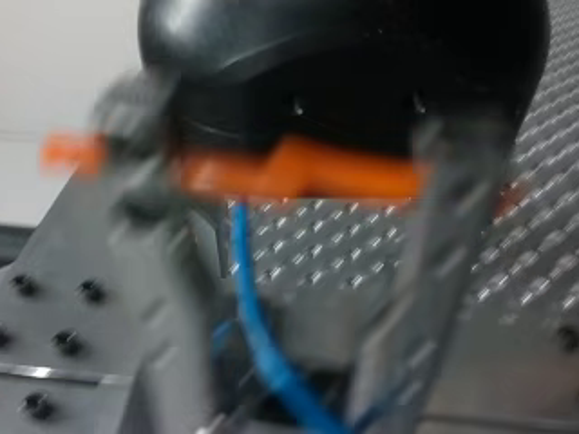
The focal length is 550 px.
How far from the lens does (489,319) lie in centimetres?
25.2

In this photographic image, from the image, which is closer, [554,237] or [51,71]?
[554,237]

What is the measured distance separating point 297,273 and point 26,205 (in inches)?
52.00

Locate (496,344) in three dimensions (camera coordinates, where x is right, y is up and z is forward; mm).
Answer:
(90, -56, 241)

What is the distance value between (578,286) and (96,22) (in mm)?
1376

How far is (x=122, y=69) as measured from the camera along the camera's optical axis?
1462 millimetres

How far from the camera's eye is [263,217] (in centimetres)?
30.2

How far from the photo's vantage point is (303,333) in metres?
0.239

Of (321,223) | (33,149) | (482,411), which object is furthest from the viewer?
(33,149)

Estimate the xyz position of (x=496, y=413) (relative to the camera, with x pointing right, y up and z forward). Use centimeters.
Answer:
(8.0, -7.6, 21.4)

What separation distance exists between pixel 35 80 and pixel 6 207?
1.186ft

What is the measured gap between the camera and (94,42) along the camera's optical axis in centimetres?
141.9

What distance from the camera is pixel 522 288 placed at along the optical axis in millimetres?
270

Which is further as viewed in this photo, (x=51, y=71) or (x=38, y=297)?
(x=51, y=71)

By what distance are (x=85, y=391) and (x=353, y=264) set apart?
0.447ft

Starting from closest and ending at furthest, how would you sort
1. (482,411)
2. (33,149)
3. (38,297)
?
(482,411), (38,297), (33,149)

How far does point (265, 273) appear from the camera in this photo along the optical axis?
0.268m

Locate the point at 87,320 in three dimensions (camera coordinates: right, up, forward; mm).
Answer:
(-88, -45, 237)

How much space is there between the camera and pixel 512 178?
13.70 inches

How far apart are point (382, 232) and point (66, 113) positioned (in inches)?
57.48

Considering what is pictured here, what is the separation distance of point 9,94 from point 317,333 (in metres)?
1.558

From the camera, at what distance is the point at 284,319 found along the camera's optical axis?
24.5 cm

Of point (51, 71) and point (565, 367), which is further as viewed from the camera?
point (51, 71)
